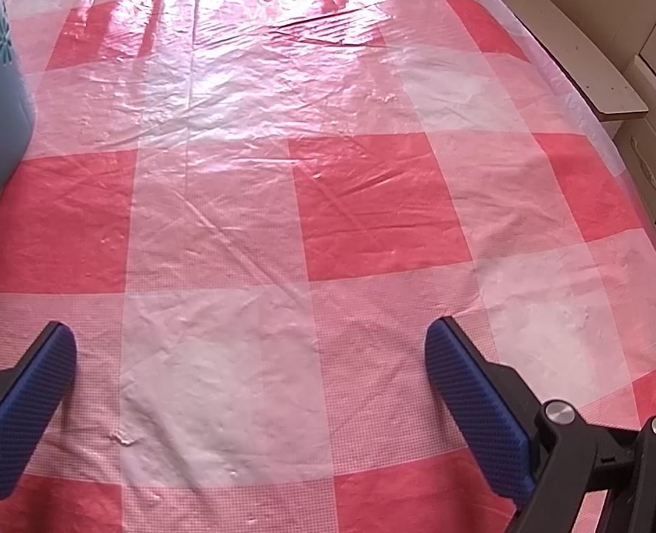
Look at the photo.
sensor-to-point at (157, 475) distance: 0.095m
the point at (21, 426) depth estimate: 0.068m
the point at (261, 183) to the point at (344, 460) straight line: 0.090m
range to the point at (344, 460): 0.104m
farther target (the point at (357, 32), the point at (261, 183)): The point at (357, 32)
